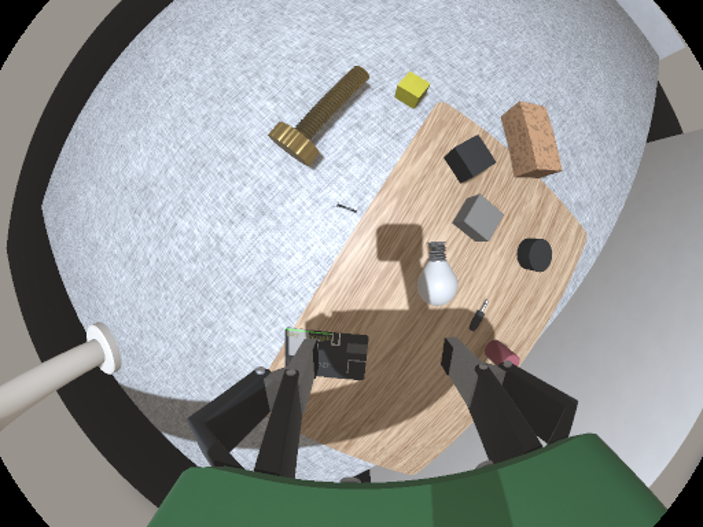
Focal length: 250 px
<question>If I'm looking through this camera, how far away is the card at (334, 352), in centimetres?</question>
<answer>I'd estimate 24.4 centimetres.</answer>
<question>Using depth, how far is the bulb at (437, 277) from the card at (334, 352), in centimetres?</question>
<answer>Somewhere around 12.7 centimetres.</answer>
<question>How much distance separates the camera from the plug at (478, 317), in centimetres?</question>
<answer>Estimated at 22.8 centimetres.</answer>
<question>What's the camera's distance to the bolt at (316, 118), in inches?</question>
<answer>It's 7.5 inches away.</answer>
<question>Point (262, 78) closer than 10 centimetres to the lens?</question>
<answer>No</answer>
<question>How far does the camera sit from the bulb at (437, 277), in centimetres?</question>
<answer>It's about 20.0 centimetres away.</answer>
